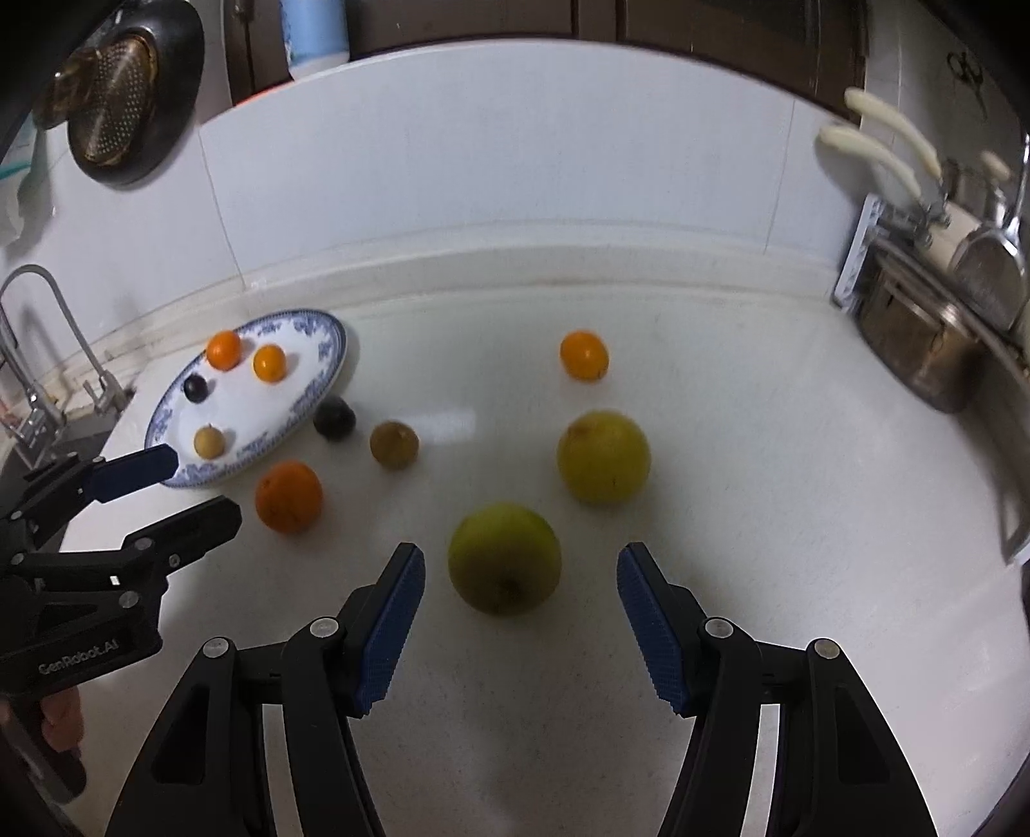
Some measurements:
Left/right direction to push the green round fruit at (506,553) to the small orange at (288,498): left.
The answer for where the small orange at (288,498) is vertically in the image relative to the smaller mandarin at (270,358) is down.
The side of the image the smaller mandarin must move toward to reach the green round fruit at (506,553) is the right.
